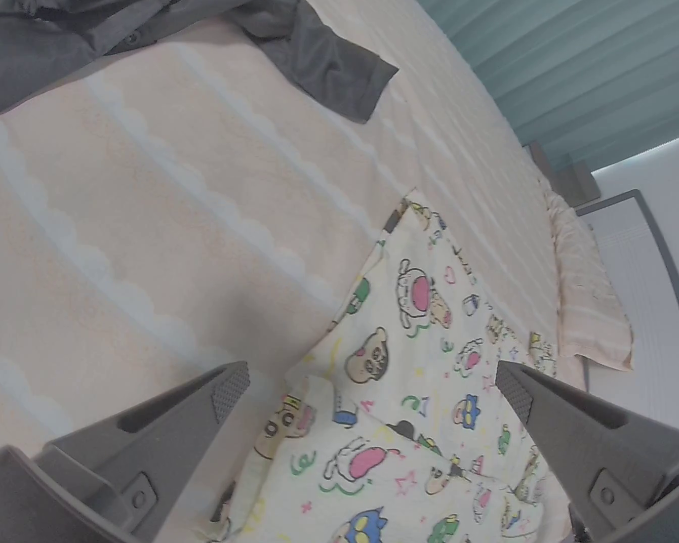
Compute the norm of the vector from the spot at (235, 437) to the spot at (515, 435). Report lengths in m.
Approximately 0.40 meters.
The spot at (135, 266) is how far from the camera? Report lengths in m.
Approximately 0.13 meters.
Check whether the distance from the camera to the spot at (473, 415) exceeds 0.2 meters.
Yes.
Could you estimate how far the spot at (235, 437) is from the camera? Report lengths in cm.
Approximately 14 centimeters.
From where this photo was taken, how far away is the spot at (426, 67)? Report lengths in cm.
Approximately 44 centimeters.
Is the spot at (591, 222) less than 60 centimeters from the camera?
No.
